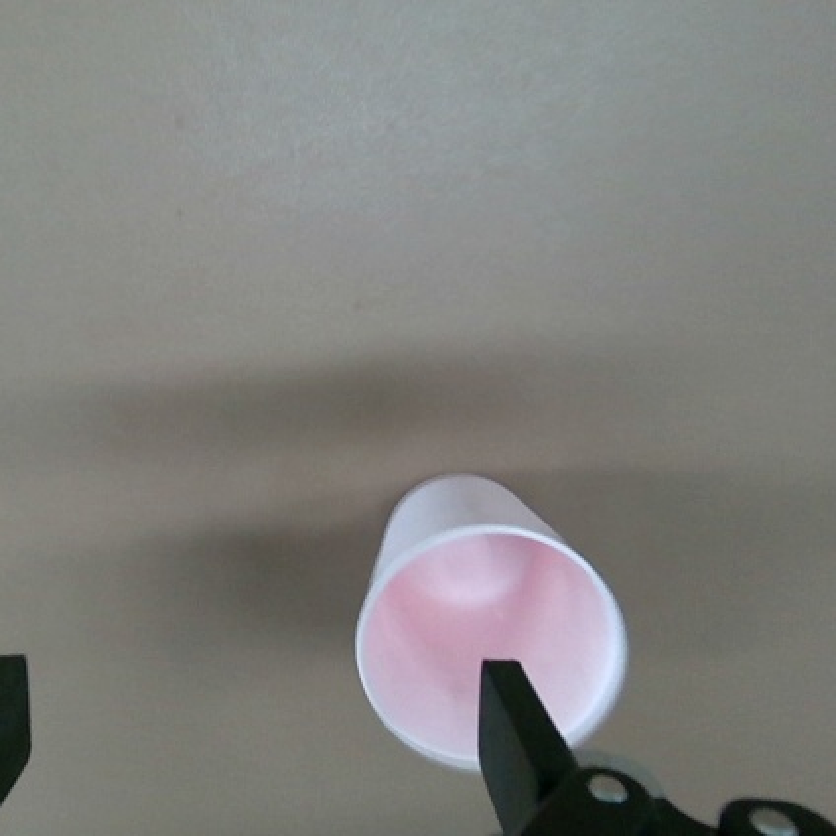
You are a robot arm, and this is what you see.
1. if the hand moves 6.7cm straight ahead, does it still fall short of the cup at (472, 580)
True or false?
True
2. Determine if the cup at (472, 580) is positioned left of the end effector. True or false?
False
